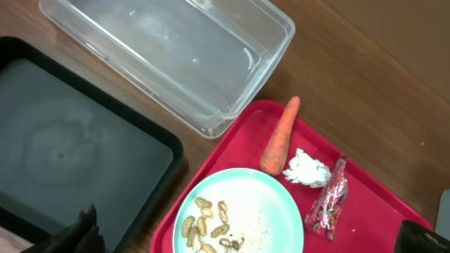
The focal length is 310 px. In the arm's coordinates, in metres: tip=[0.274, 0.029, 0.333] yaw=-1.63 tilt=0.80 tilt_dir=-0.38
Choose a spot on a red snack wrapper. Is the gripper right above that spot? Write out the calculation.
Red snack wrapper: at (327, 207)
Where the gripper would land: (169, 223)
Offset right in the picture ≈ 0.241 m
Offset up in the picture ≈ 0.026 m
Picture right, in the arm's axes = (cos(yaw), sin(yaw)) = (cos(-1.63), sin(-1.63)) = (-0.059, -0.998)
Picture up, in the arm's axes = (-sin(yaw), cos(yaw)) = (0.998, -0.059)
Move = offset right · picture right + offset up · picture up = 0.241 · (-0.059, -0.998) + 0.026 · (0.998, -0.059) = (0.012, -0.242) m
Target = tip + move = (0.274, 0.029) + (0.012, -0.242) = (0.286, -0.213) m
Distance to move = √(0.012² + (-0.242)²) = 0.242 m
Lined up (within 0.02 m)? 0.242 ≥ 0.02, so no
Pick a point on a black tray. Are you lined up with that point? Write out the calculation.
Black tray: at (54, 150)
Where the gripper would land: (169, 223)
Offset right in the picture ≈ -0.150 m
Offset up in the picture ≈ 0.086 m
Picture right, in the arm's axes = (cos(yaw), sin(yaw)) = (cos(-1.63), sin(-1.63)) = (-0.059, -0.998)
Picture up, in the arm's axes = (-sin(yaw), cos(yaw)) = (0.998, -0.059)
Move = offset right · picture right + offset up · picture up = -0.150 · (-0.059, -0.998) + 0.086 · (0.998, -0.059) = (0.095, 0.145) m
Target = tip + move = (0.274, 0.029) + (0.095, 0.145) = (0.369, 0.174) m
Distance to move = √(0.095² + 0.145²) = 0.173 m
Lined up (within 0.02 m)? 0.173 ≥ 0.02, so no
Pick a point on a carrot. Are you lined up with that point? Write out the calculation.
Carrot: at (272, 161)
Where the gripper would land: (169, 223)
Offset right in the picture ≈ 0.139 m
Offset up in the picture ≈ 0.087 m
Picture right, in the arm's axes = (cos(yaw), sin(yaw)) = (cos(-1.63), sin(-1.63)) = (-0.059, -0.998)
Picture up, in the arm's axes = (-sin(yaw), cos(yaw)) = (0.998, -0.059)
Move = offset right · picture right + offset up · picture up = 0.139 · (-0.059, -0.998) + 0.087 · (0.998, -0.059) = (0.079, -0.144) m
Target = tip + move = (0.274, 0.029) + (0.079, -0.144) = (0.353, -0.115) m
Distance to move = √(0.079² + (-0.144)²) = 0.164 m
Lined up (within 0.02 m)? 0.164 ≥ 0.02, so no
